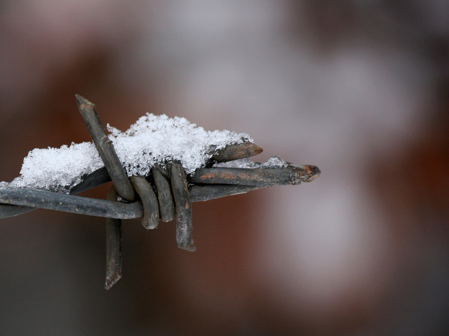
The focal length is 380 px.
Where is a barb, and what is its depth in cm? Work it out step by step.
Position in the image: (105, 148)
Edges: (77, 94), (130, 200)
Size in the image = sqrt((130 - 77)^2 + (200 - 94)^2) = 119 px
Real size: about 1.7 cm
Depth = focal length * real size / size in the image = 380 * 1.7 / 119 = 5.4 cm
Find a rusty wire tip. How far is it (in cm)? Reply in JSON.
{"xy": [237, 151], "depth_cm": 5.8}
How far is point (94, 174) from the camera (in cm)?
5.9
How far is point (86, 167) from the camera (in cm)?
5.8
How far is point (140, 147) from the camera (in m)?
0.06
